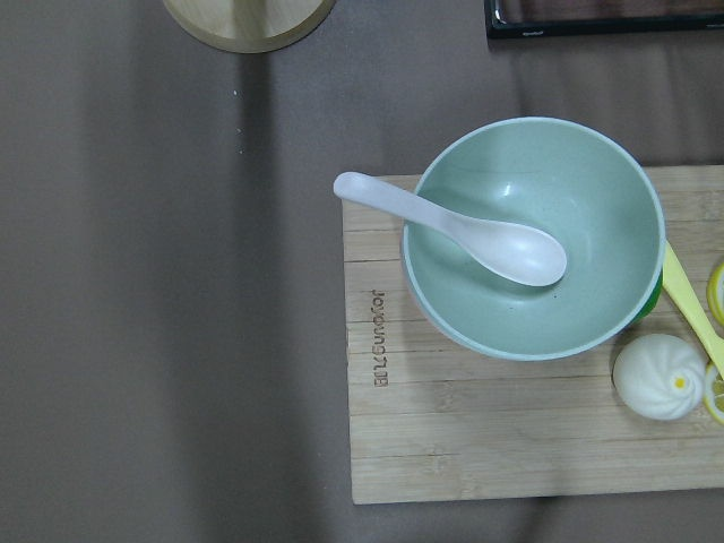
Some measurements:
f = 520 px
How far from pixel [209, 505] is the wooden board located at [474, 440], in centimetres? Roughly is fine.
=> About 20cm.
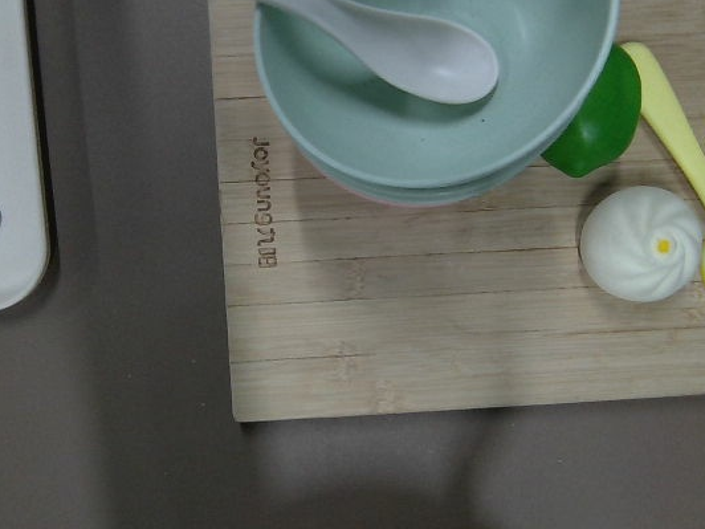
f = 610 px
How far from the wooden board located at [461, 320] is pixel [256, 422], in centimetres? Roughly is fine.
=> About 13cm.
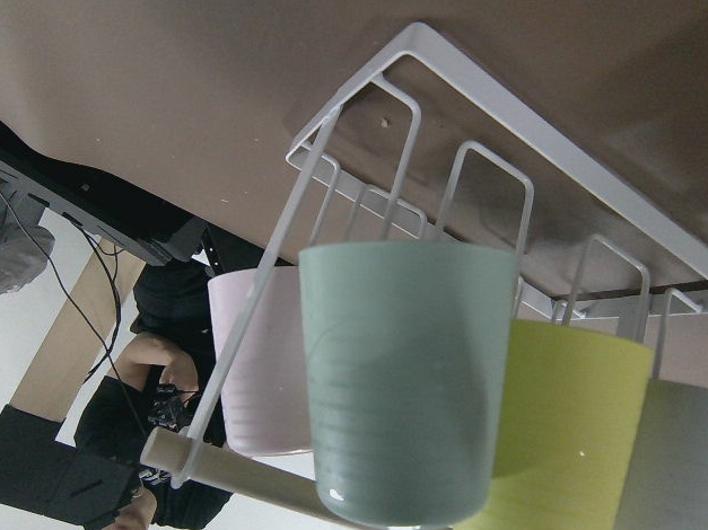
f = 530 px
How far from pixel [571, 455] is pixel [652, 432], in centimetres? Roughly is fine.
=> About 5cm.
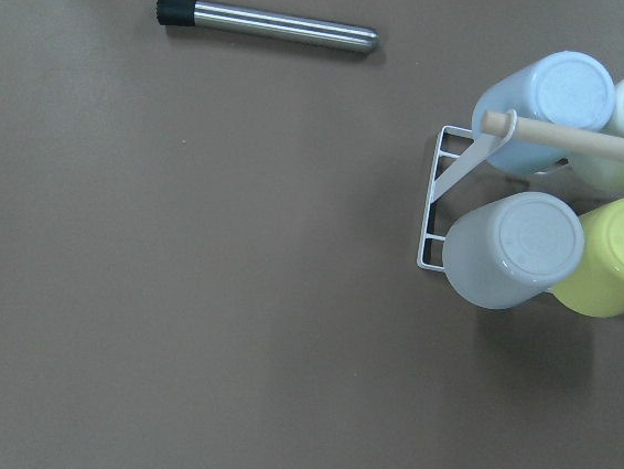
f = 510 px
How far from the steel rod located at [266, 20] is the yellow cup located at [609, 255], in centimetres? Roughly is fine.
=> About 35cm.
